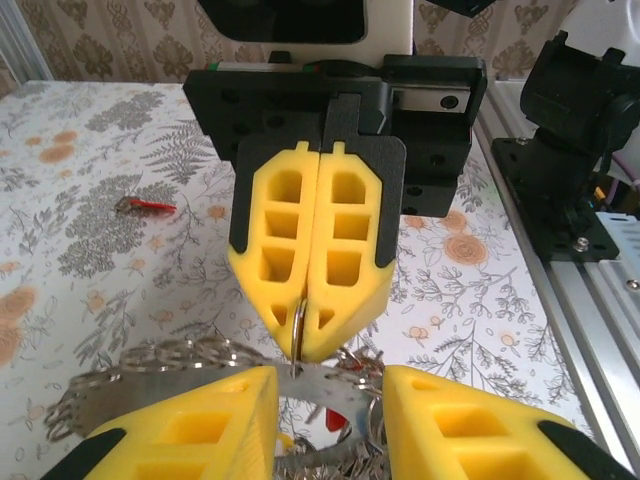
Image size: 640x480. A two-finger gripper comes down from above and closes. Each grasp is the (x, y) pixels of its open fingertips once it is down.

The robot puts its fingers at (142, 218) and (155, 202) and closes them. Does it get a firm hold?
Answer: Yes

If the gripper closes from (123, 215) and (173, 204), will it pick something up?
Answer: No

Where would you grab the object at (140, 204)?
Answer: [[130, 225], [162, 194]]

